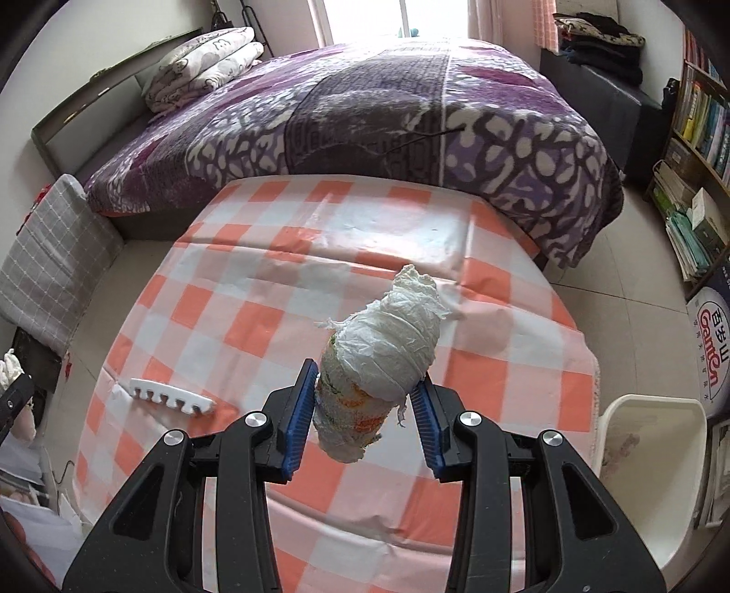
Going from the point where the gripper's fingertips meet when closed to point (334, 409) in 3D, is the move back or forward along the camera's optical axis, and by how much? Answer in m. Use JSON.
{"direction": "back", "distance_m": 0.025}

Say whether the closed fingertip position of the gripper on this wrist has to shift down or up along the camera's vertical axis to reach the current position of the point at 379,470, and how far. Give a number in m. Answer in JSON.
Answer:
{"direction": "down", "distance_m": 0.101}

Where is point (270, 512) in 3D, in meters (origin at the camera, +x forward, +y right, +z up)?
(0.181, -0.082, -0.187)

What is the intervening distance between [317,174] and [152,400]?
0.42m

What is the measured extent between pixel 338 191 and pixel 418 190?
114 millimetres

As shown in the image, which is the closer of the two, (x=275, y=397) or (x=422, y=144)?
(x=275, y=397)

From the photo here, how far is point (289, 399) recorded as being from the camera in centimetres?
9.0

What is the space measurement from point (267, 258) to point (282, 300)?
0.207 feet

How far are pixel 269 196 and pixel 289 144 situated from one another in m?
0.10

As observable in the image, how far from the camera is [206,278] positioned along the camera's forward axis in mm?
336

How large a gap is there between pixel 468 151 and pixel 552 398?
0.33m

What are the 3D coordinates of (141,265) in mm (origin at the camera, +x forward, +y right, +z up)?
(850, -885, 129)

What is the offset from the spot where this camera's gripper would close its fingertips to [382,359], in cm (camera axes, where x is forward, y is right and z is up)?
(-3.5, 0.5, 1.6)

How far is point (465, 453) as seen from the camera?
65 mm

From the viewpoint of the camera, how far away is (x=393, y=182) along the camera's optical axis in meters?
0.39

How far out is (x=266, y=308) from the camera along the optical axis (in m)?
0.30

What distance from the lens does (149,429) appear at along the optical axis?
9.12 inches

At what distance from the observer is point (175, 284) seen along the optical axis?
1.122 ft

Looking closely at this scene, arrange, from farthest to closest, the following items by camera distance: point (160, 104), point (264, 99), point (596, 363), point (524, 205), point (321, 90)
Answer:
point (160, 104)
point (264, 99)
point (321, 90)
point (524, 205)
point (596, 363)

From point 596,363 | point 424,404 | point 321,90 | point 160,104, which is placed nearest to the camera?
point 424,404

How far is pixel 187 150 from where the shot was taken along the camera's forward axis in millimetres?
490

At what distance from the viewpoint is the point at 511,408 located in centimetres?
20.3

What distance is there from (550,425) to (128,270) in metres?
1.35

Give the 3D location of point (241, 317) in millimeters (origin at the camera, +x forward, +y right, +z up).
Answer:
(295, -139, -21)

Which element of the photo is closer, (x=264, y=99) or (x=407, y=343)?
(x=407, y=343)

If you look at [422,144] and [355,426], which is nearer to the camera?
[355,426]

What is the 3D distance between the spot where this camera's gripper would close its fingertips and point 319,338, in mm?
146
